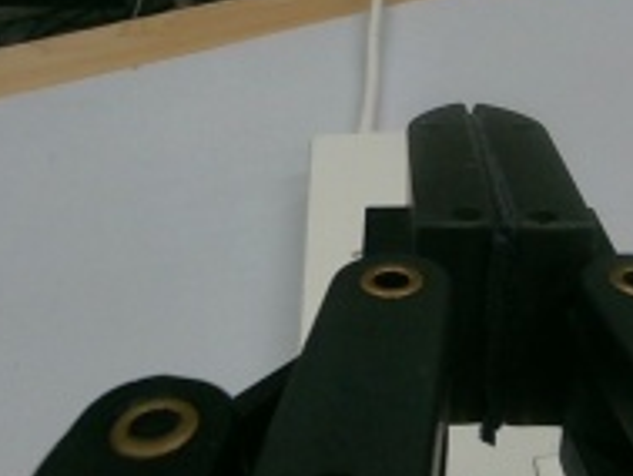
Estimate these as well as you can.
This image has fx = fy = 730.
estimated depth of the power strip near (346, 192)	275 millimeters.
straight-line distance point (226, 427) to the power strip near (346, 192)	215 millimeters.
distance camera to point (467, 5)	438 millimeters.
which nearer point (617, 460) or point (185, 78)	Point (617, 460).
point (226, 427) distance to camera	64 millimeters.
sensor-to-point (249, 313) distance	270 millimeters.
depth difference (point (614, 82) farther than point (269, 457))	300 millimeters.
